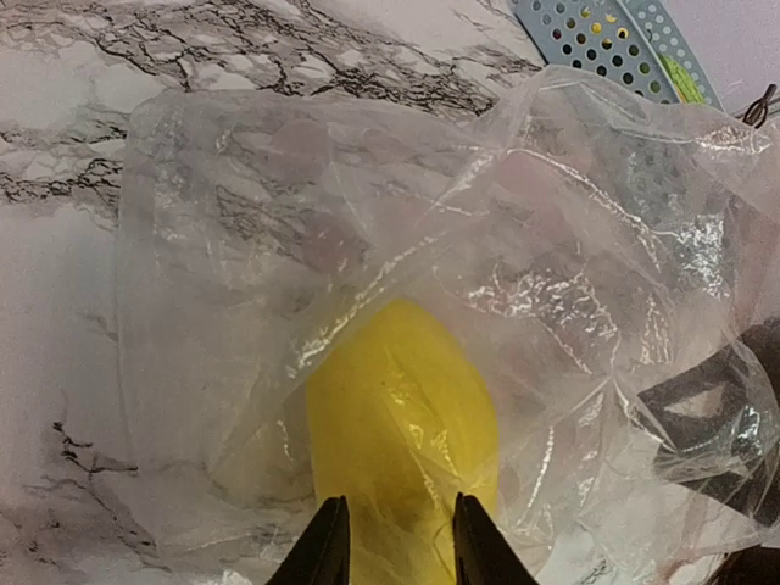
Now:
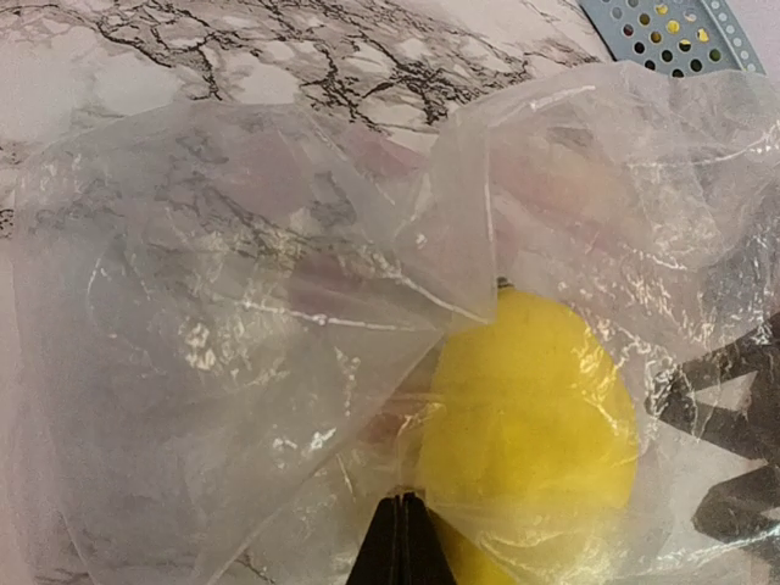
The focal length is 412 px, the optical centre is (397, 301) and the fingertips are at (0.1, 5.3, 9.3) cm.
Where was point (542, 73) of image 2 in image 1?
[470, 75]
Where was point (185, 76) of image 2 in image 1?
[167, 82]
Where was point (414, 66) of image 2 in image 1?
[351, 72]
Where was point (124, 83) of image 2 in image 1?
[119, 87]
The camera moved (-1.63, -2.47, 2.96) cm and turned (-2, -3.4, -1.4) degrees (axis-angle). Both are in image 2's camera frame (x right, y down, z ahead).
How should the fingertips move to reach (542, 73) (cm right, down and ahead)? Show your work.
In image 1: (470, 75)
Lens distortion: too large to triangulate
Depth ≈ 18.8 cm
Right of the camera ≈ 7.8 cm
Down from the camera ≈ -12.1 cm
Offset = (right, down, depth) − fingertips = (7.8, -12.1, 18.8) − (0.1, 5.3, 9.3) = (7.7, -17.4, 9.5) cm
Between the fingers? no
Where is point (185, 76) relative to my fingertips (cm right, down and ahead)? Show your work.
In image 1: (167, 82)
Lens distortion: too large to triangulate
Depth ≈ 10.9 cm
Right of the camera ≈ -6.9 cm
Down from the camera ≈ -7.4 cm
Offset = (right, down, depth) − fingertips = (-6.9, -7.4, 10.9) − (0.1, 5.3, 9.3) = (-7.0, -12.7, 1.6) cm
Between the fingers? no
